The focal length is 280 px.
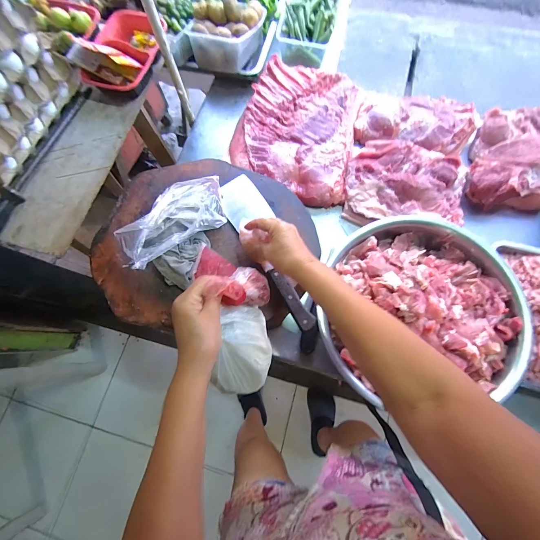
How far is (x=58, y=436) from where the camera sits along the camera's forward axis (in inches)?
47.25

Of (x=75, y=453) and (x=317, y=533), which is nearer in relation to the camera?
(x=317, y=533)

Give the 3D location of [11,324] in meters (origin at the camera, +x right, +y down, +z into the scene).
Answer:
(-0.852, 0.181, 0.933)

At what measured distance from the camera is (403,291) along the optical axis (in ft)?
1.57

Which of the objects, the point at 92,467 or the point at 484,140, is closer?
the point at 484,140

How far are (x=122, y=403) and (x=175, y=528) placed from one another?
1.17 metres

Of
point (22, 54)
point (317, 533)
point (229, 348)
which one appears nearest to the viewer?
point (317, 533)

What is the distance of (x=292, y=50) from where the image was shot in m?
0.83

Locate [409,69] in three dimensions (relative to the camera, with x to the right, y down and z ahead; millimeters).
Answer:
(906, -1300, 1835)

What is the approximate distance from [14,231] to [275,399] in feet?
3.44

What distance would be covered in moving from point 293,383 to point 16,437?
118.8cm

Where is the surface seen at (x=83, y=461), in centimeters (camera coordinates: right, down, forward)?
(-77.3, 79.4, 117.5)

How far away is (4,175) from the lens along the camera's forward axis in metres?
0.56

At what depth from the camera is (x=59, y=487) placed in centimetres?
115.9

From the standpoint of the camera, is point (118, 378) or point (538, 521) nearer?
point (538, 521)

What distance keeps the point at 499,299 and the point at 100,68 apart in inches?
37.33

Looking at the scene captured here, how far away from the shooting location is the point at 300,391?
1209 mm

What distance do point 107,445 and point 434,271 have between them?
1404 millimetres

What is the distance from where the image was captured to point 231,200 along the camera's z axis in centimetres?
62.2

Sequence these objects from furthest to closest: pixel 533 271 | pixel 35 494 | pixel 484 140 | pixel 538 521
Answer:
pixel 35 494 > pixel 484 140 > pixel 533 271 > pixel 538 521

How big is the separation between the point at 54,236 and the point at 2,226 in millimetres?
106

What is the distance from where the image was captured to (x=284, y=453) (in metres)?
1.14

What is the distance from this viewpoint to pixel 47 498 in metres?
1.15
